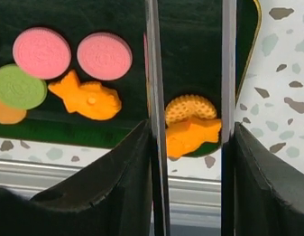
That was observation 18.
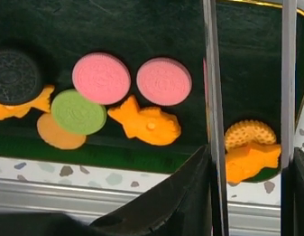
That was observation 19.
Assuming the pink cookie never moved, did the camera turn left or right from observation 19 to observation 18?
right
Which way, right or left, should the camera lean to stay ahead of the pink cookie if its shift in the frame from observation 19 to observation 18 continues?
left
